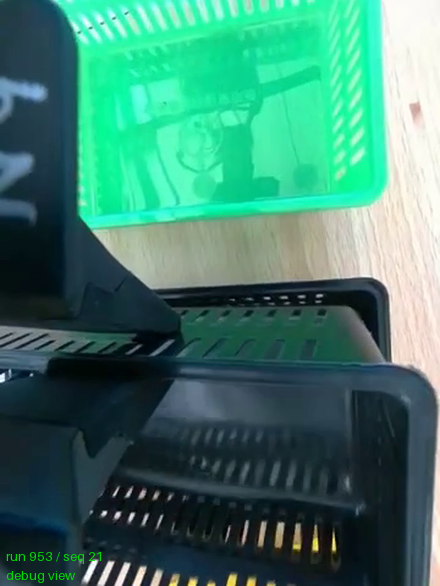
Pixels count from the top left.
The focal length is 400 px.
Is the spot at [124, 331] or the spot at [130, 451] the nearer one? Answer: The spot at [124, 331]
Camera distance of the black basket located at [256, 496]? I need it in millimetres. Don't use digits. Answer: One hundred fifty-eight millimetres
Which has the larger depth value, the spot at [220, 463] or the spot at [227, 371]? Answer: The spot at [220, 463]
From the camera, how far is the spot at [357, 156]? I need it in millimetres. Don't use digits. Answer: One hundred fifty-two millimetres
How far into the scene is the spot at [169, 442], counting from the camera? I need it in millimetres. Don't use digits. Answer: One hundred sixty-three millimetres
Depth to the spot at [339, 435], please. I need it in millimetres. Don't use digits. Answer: One hundred forty-three millimetres
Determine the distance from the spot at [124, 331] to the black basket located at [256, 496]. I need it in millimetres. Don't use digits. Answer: One hundred eleven millimetres
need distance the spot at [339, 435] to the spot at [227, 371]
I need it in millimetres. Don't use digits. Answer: Eighty-seven millimetres
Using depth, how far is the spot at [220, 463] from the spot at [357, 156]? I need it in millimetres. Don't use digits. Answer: One hundred thirty-four millimetres
